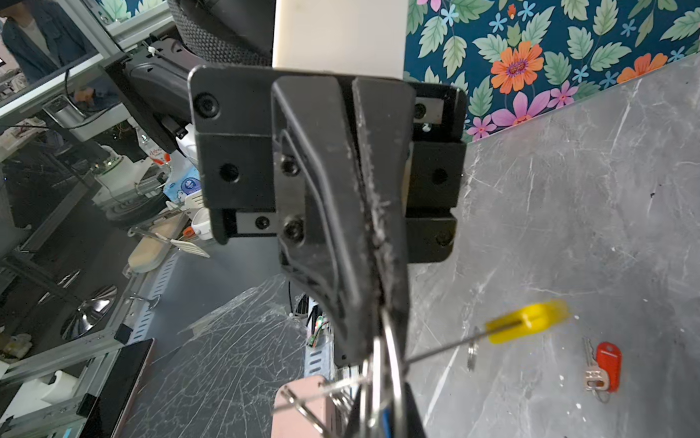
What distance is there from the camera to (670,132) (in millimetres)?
467

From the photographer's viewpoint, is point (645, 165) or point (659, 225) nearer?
point (659, 225)

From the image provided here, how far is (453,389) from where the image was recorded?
1.246 feet

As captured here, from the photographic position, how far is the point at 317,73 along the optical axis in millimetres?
124

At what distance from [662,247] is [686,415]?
0.590ft

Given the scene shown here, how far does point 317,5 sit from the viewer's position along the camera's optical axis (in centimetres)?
11.8

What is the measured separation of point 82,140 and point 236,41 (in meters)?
0.75

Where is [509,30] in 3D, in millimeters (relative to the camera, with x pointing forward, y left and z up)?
(585, -294, 326)

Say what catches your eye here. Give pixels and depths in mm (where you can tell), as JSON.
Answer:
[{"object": "red-tagged key", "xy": [606, 363], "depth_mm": 327}, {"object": "yellow segment", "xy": [527, 321]}]

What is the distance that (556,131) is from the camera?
56.7cm

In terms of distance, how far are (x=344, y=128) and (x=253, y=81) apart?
1.64 inches

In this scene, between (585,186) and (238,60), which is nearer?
(238,60)

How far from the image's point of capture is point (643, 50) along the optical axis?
1.995 feet

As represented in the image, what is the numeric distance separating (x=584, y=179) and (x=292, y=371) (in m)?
0.50

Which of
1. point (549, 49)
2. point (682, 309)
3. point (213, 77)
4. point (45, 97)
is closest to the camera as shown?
point (213, 77)

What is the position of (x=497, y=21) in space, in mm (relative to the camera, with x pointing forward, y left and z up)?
(577, -269, 336)

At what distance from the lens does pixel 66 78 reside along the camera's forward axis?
66.0 centimetres

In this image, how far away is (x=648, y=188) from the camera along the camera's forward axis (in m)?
0.43
